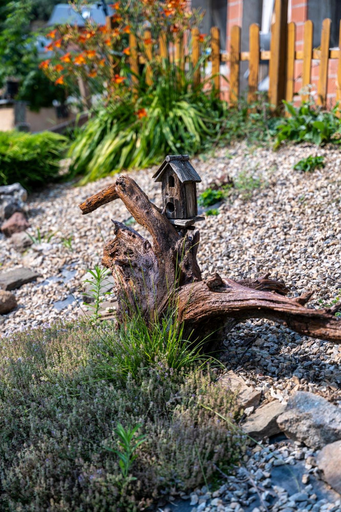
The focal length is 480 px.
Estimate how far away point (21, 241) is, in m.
5.94
